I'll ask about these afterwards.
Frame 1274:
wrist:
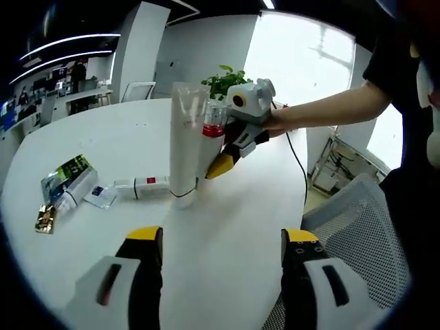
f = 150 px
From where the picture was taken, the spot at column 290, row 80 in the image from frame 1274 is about 185 cm away.
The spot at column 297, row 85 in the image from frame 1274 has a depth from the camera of 184 cm.
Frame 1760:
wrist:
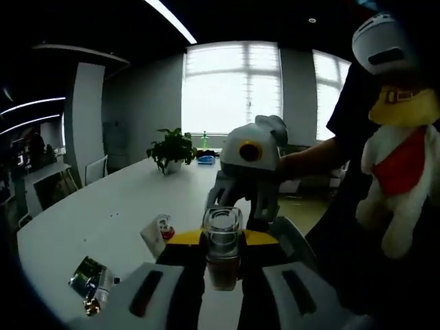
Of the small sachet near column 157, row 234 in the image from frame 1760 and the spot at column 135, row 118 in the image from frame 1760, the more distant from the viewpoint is the spot at column 135, row 118 in the image from frame 1760.
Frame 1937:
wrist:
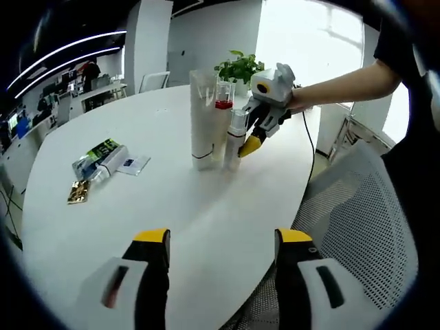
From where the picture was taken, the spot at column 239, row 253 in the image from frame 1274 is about 18 cm away.
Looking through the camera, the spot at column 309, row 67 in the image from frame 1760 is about 181 cm away.
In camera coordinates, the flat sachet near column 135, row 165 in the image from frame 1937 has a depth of 28 cm.
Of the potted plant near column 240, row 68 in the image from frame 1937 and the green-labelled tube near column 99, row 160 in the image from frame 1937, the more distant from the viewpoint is the potted plant.
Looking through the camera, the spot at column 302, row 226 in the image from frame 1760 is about 149 cm away.
